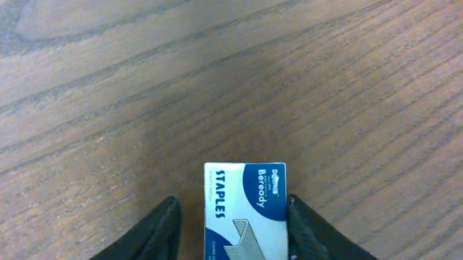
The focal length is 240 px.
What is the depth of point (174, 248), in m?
0.09
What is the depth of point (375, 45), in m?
0.11
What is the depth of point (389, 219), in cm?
9.6
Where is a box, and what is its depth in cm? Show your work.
Location: (244, 186)
Opposite edges: (205, 211), (286, 211)
Span in the image = 286 - 205 = 81 px
Real span ≈ 2.8 cm
Distance from the camera = focal length * real span / span in the image = 240 * 2.8 / 81 = 8.3 cm
